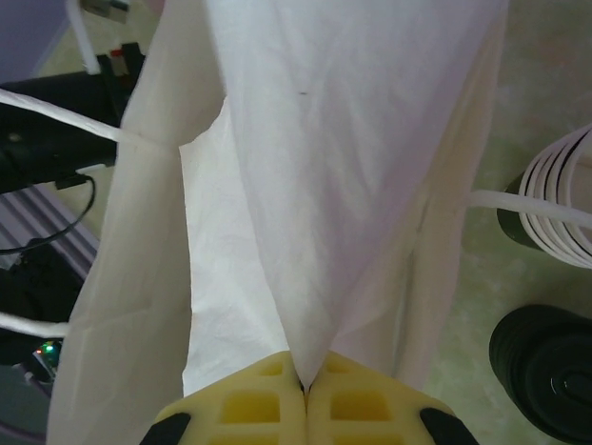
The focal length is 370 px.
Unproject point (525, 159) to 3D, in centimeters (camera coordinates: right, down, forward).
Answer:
(21.5, -5.9, 34.2)

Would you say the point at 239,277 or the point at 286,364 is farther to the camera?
the point at 239,277

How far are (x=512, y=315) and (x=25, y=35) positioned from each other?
0.692 meters

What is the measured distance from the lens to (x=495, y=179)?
0.348 meters

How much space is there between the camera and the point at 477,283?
0.347 meters

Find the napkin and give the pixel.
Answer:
(352, 137)

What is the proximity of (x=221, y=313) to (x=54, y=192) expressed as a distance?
45.2cm

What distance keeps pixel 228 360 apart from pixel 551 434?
0.266 meters

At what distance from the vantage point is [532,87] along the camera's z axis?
1.128ft

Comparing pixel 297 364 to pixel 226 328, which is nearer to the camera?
pixel 297 364

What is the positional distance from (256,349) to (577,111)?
373mm

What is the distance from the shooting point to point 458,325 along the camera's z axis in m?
0.349

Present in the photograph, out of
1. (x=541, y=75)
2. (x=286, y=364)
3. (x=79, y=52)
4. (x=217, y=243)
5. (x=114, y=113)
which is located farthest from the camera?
(x=79, y=52)

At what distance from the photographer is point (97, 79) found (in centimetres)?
20.5

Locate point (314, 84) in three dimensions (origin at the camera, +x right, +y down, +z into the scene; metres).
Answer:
(0.006, -0.041, 0.110)

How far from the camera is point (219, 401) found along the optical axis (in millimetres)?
67

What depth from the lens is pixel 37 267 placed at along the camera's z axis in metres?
0.445

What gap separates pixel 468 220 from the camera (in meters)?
0.352
